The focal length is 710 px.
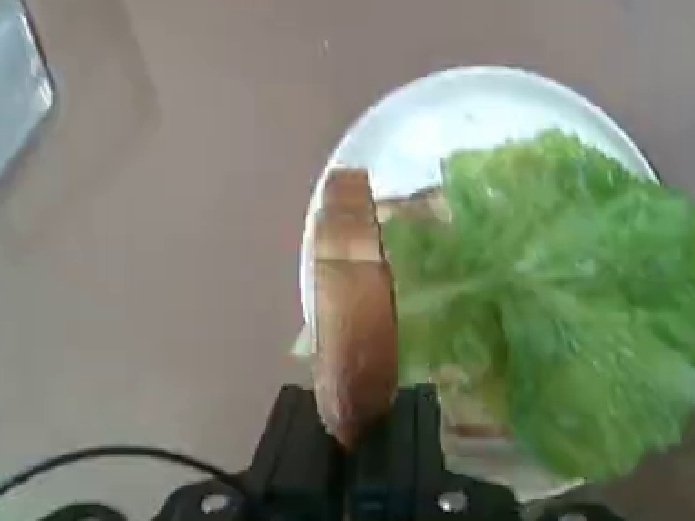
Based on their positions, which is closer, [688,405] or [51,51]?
[688,405]

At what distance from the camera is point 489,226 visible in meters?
0.269

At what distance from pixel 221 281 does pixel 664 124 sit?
0.267 metres

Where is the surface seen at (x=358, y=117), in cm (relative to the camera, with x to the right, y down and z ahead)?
(0.6, -7.4, 36.3)

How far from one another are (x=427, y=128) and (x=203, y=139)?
17.1 cm

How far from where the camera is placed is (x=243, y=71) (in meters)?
0.416

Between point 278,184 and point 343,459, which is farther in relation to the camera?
point 278,184

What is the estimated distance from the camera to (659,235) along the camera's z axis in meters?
0.237

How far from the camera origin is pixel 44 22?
0.555 meters

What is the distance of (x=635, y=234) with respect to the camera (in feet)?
0.782

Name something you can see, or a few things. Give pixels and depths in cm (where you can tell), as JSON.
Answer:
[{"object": "lettuce", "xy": [571, 292], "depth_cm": 24.6}, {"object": "top bread slice", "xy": [352, 305]}, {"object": "white plate", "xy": [398, 130], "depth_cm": 33.2}]

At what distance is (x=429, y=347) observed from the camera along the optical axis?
11.05 inches

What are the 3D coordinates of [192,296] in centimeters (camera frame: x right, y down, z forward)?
(-9.5, 2.1, 44.9)

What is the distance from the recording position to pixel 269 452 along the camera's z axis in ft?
0.401

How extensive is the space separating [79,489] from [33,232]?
7.72 inches

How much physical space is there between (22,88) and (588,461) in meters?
0.480

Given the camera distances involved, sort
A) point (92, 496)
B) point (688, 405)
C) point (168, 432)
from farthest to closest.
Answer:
point (92, 496) → point (168, 432) → point (688, 405)

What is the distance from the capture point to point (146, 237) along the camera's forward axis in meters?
0.477
